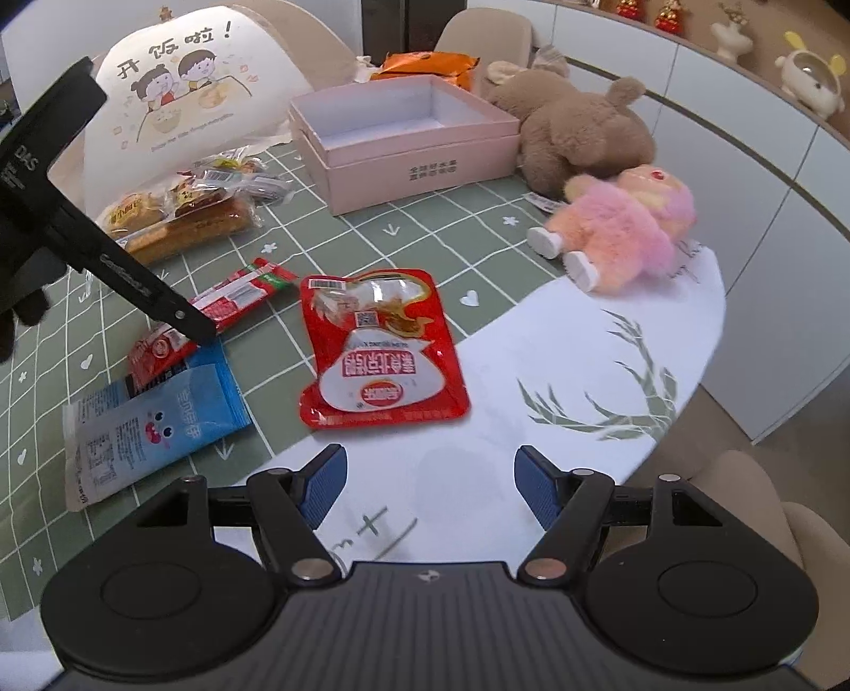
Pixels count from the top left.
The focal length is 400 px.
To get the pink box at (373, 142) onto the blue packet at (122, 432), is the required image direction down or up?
down
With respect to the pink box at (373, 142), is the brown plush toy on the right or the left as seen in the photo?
right
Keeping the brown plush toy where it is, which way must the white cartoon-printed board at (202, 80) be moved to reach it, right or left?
right
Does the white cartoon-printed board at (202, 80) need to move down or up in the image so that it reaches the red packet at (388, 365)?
down
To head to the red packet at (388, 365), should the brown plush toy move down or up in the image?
down
